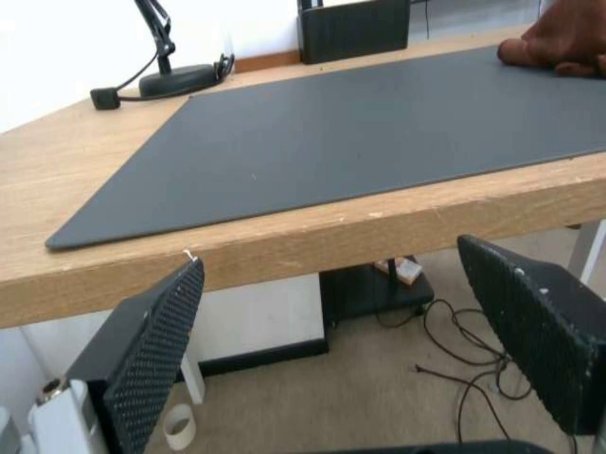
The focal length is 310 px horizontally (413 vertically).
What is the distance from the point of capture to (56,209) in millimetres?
241

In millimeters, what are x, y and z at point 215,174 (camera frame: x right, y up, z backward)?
(-68, 32, -244)

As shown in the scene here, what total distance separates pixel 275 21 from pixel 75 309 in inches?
25.86

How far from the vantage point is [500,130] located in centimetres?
23.4

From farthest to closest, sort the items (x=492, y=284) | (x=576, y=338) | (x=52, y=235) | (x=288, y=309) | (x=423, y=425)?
(x=288, y=309)
(x=423, y=425)
(x=52, y=235)
(x=492, y=284)
(x=576, y=338)

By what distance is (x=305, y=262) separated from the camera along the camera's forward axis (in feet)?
0.584

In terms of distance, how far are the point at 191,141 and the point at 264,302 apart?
0.803 meters

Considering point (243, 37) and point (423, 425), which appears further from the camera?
point (423, 425)

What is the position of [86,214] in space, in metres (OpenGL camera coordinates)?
(-0.154, 0.008, -0.220)

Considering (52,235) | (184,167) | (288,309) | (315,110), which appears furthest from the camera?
(288,309)

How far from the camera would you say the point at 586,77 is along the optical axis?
30.6cm

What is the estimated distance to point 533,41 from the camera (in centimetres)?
34.2

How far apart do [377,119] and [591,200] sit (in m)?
0.166

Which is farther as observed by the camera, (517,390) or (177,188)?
(517,390)

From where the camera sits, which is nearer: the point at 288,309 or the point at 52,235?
the point at 52,235

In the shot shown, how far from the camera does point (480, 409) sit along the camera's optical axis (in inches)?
36.18

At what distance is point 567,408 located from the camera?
0.067 meters

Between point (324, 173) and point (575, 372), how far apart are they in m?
0.167

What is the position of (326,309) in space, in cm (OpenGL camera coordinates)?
(9.3, -23.4, -119.4)

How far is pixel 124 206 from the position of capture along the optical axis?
0.722 ft

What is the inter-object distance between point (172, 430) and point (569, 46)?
1.080 meters

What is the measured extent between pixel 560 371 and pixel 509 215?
0.130m

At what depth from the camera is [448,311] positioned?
1184 millimetres
